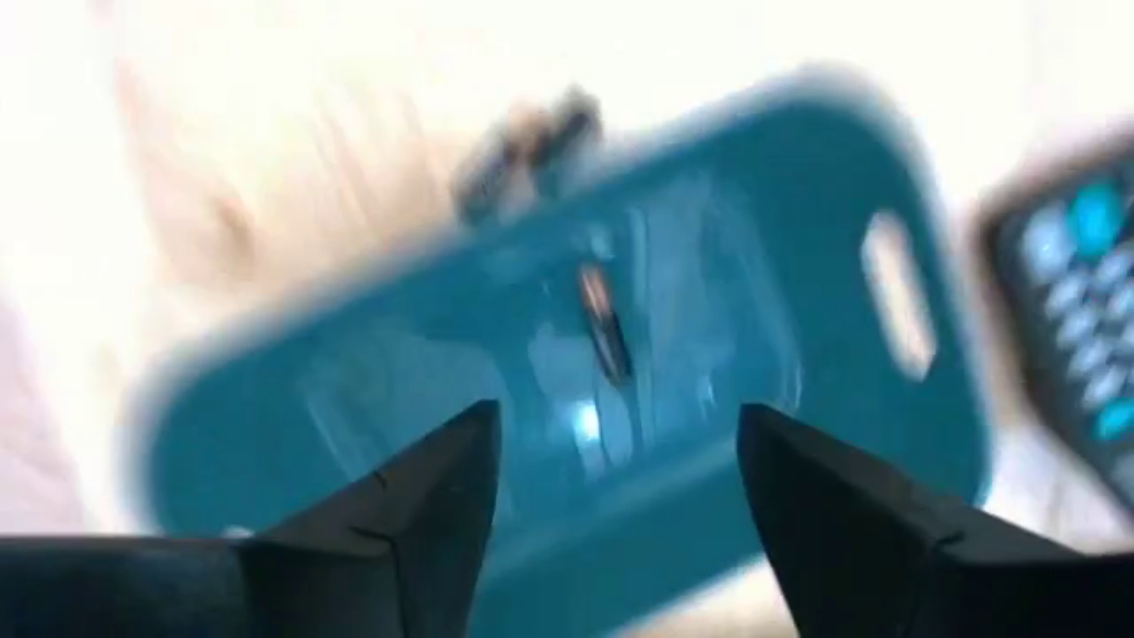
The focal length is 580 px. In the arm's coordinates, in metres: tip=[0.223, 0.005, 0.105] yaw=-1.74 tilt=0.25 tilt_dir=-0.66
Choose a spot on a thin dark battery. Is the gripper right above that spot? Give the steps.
Thin dark battery: at (603, 323)
Where the gripper would land: (565, 333)
Gap right in the image ≈ 0.013 m
Gap up in the image ≈ 0.004 m
Image right, in the arm's axes = (cos(yaw), sin(yaw)) = (cos(-1.74), sin(-1.74)) = (-0.168, -0.986)
Image up, in the arm's axes = (-sin(yaw), cos(yaw)) = (0.986, -0.168)
Move = gap right * image right + gap up * image up = 0.013 * (-0.168, -0.986) + 0.004 * (0.986, -0.168) = (0.002, -0.013) m
Target = tip + move = (0.223, 0.005) + (0.002, -0.013) = (0.225, -0.008) m
Distance to move = sqrt(0.002^2 + (-0.013)^2) = 0.013 m
Lined up (within 0.02 m)? 0.013 < 0.02, so yes
